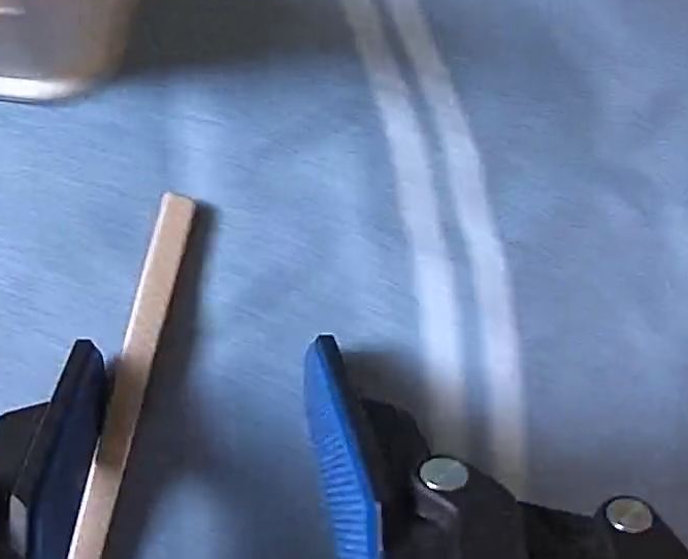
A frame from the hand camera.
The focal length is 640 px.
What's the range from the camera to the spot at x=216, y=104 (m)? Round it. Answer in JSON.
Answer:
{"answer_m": 0.14}
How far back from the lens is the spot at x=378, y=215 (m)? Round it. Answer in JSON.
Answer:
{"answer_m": 0.14}
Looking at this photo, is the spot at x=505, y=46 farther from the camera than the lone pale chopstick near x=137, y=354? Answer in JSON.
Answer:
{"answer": true}
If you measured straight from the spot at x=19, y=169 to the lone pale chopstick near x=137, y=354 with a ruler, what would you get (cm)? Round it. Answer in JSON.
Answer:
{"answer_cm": 5}
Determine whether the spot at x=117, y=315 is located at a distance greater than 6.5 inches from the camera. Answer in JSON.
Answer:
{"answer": false}
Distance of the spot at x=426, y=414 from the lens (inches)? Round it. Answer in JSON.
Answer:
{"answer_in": 5}
